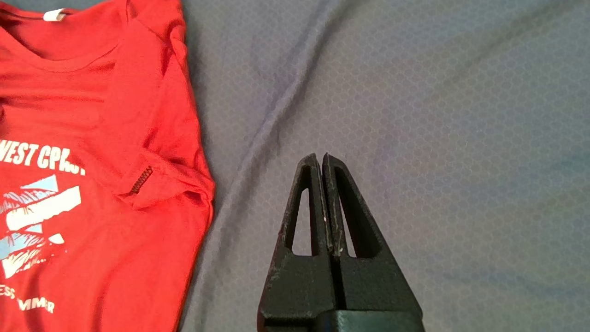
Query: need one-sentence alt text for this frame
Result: A black gripper with its fingers together over wrinkled grey fabric, with a red printed t-shirt at the left.
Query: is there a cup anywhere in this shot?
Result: no, no cup in view
Query: Give the depth of point (509, 271) relative to the camera.
Result: roughly 22.7 cm
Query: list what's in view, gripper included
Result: red printed t-shirt, grey fabric, black gripper
